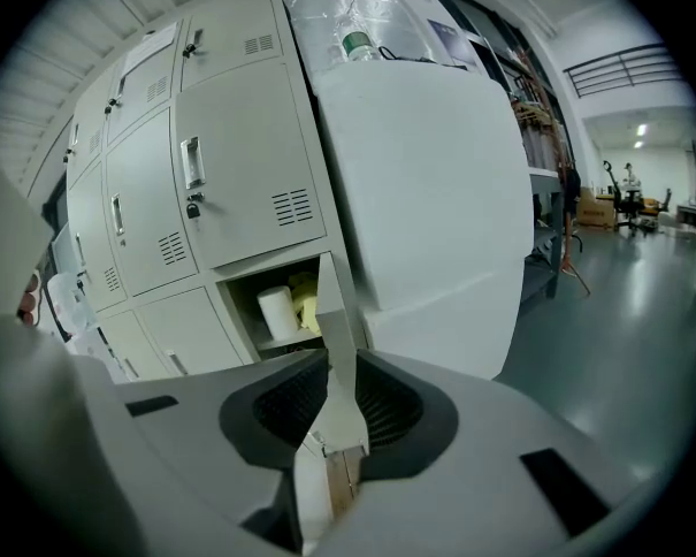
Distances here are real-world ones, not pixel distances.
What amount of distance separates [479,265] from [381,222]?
0.270m

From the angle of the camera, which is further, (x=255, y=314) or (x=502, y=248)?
(x=255, y=314)

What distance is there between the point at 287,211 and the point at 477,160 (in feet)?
1.386

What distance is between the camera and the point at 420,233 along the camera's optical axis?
1.043 feet

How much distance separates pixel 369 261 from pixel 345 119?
0.266 meters

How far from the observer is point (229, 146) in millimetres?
242

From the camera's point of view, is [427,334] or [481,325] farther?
[481,325]

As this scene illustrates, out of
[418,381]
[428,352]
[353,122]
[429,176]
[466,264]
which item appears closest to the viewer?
[418,381]

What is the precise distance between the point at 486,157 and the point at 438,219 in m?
0.201

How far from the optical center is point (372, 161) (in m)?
0.265

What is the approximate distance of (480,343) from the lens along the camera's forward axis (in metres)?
0.448

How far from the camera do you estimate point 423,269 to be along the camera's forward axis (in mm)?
343

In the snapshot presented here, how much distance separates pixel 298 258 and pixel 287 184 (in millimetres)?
149

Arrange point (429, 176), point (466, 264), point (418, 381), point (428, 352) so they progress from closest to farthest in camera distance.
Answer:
point (418, 381) < point (429, 176) < point (466, 264) < point (428, 352)

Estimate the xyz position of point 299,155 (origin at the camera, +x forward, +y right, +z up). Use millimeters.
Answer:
(285, -94, 238)

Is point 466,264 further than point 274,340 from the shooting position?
No

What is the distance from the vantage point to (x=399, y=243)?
320mm

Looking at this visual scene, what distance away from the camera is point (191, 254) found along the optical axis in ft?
0.973

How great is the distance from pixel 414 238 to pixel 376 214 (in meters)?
0.090

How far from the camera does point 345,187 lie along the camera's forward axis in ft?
0.992

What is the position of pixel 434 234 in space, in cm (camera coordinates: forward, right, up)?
(32.2, 17.4, 8.7)

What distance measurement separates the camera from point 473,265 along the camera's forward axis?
0.358 metres

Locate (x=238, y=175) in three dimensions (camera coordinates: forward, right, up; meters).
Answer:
(0.264, -0.209, 0.195)
